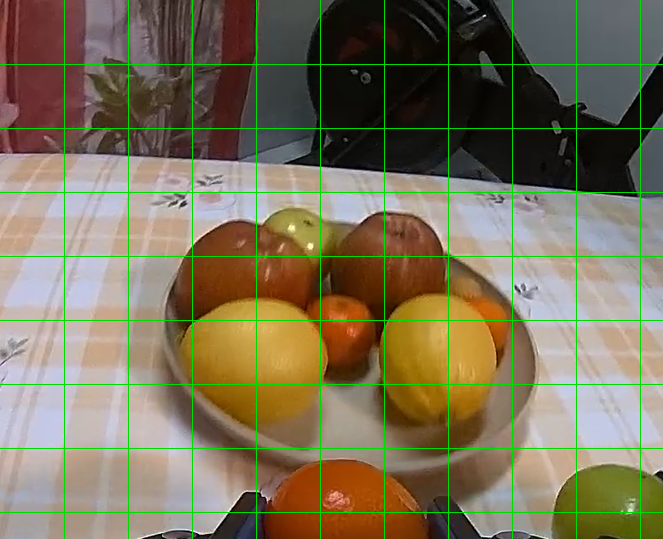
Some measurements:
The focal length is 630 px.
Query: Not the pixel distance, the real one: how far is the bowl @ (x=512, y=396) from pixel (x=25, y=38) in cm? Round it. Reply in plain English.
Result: Taking depth into account, the bowl @ (x=512, y=396) and pixel (x=25, y=38) are 68 cm apart.
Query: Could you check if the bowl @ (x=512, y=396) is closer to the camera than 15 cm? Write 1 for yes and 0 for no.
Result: 0
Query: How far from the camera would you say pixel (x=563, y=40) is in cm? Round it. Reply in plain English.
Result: Pixel (x=563, y=40) appears at a camera distance of 141 cm.
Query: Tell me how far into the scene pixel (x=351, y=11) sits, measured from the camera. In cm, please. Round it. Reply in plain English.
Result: The distance between the camera and pixel (x=351, y=11) comes out to 144 cm.
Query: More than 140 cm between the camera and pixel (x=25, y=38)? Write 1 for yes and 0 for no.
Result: 0
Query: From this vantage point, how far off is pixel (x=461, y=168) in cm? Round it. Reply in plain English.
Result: Looking through the camera, pixel (x=461, y=168) is about 160 cm away.
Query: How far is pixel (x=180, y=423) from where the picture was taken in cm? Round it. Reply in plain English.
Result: Pixel (x=180, y=423) sits 28 cm from the camera.
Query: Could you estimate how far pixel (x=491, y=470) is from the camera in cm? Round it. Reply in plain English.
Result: From where the picture was taken, pixel (x=491, y=470) is about 29 cm away.
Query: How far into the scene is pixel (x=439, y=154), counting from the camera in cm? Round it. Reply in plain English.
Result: Pixel (x=439, y=154) lies at roughly 145 cm from the camera.
